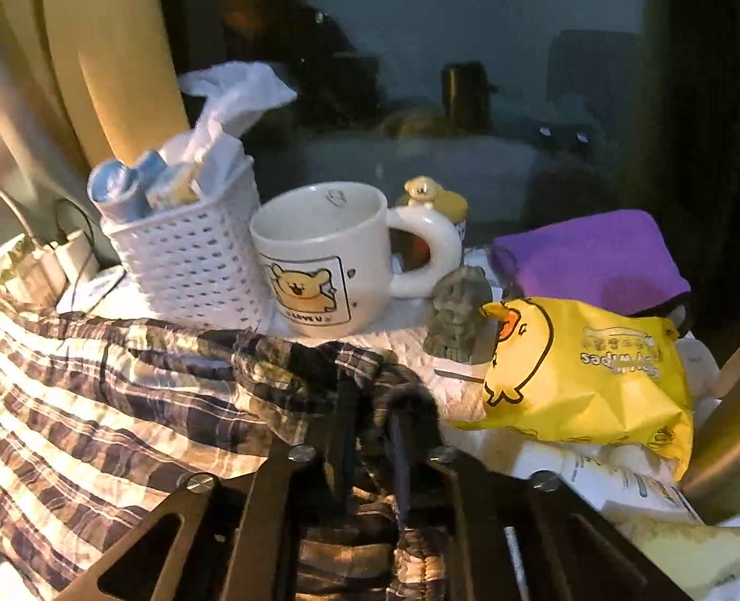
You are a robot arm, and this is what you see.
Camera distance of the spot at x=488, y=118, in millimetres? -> Approximately 281 millimetres.
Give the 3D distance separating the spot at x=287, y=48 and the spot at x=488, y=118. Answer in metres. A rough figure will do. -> It comes to 0.20 metres.
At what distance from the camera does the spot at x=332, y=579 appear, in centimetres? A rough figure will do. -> Around 8 centimetres.
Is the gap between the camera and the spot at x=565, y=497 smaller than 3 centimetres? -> no
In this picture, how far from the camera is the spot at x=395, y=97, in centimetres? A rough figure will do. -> I'd say 27 centimetres.
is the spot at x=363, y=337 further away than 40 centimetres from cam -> no
